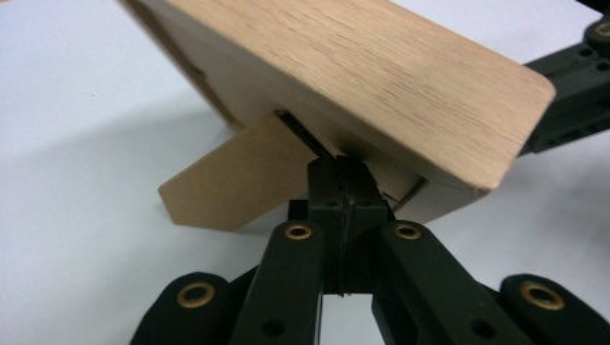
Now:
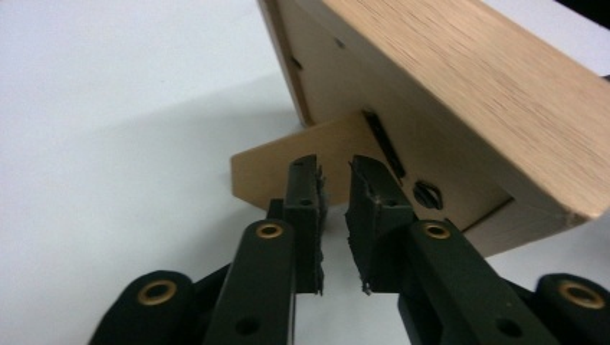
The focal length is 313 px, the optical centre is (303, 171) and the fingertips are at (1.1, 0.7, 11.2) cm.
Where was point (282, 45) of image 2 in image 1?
[175, 55]
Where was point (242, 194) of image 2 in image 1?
[185, 220]
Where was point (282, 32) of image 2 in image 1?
[170, 43]
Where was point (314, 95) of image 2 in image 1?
[228, 99]
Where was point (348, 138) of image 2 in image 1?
[268, 142]
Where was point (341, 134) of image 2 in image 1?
[260, 139]
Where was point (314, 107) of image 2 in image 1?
[233, 110]
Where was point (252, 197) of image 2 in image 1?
[196, 220]
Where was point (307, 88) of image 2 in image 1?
[218, 93]
